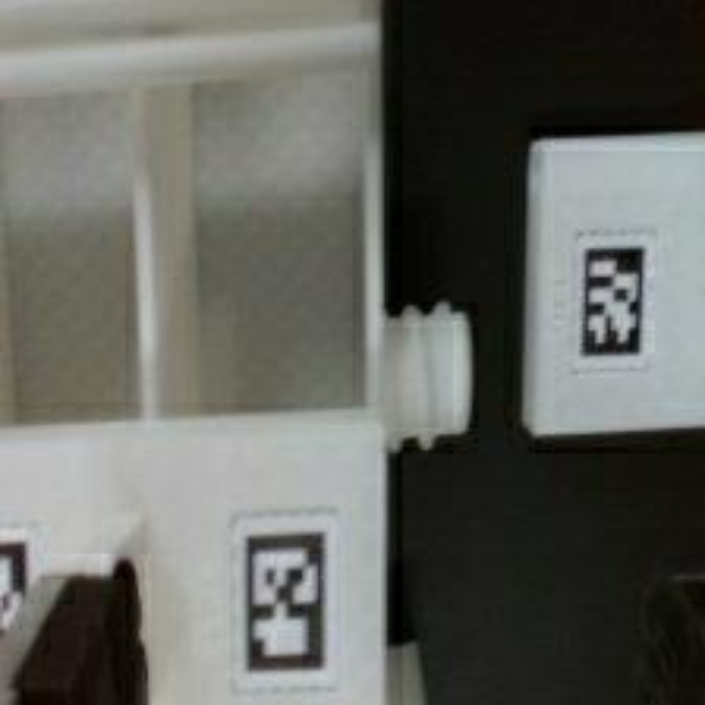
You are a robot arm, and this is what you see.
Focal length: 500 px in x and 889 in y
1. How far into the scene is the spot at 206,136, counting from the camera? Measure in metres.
0.169 metres
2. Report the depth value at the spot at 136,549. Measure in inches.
4.7 inches
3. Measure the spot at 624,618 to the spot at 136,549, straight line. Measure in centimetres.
16.8 centimetres
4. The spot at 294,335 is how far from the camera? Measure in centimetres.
17.4 centimetres
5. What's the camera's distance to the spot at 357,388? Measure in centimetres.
17.6 centimetres
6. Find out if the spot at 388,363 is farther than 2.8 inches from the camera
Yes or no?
yes
